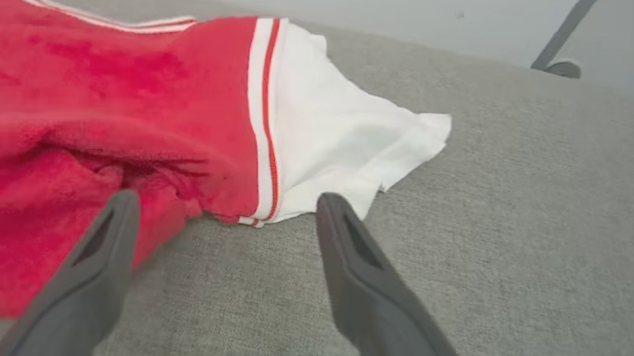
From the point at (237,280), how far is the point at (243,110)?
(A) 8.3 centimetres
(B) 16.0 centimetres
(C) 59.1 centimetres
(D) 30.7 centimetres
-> A
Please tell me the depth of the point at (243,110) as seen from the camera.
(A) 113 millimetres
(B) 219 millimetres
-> B
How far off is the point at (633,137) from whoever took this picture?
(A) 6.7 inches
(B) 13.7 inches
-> B
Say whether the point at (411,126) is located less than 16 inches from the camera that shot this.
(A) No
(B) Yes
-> B
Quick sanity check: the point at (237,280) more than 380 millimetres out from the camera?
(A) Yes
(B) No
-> B
